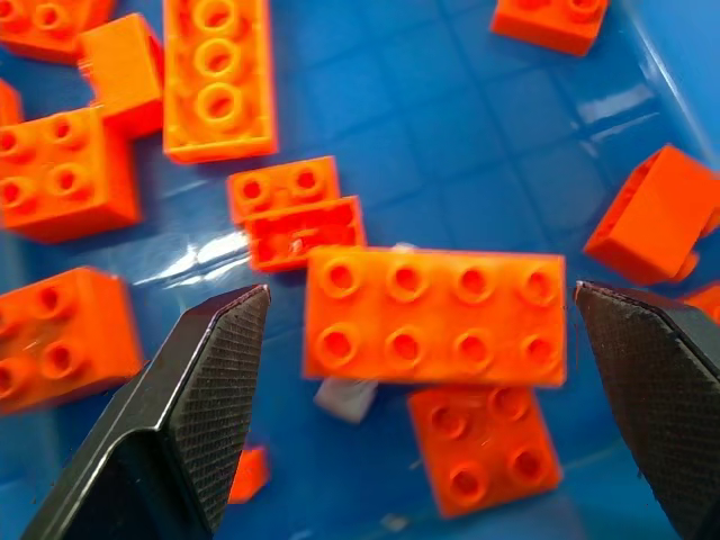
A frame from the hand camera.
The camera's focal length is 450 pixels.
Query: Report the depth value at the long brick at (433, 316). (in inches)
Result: The camera depth at the long brick at (433, 316) is 4.0 inches.
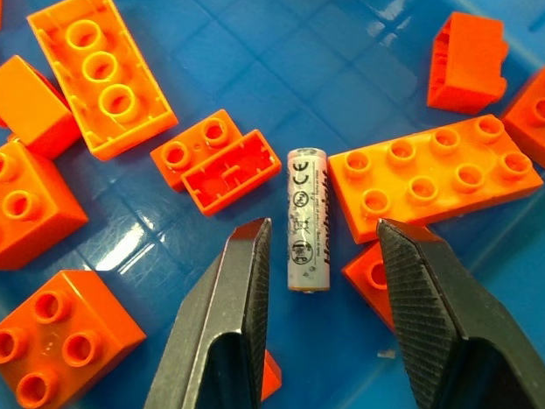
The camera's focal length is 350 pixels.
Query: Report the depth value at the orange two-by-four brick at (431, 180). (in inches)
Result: The camera depth at the orange two-by-four brick at (431, 180) is 4.3 inches.
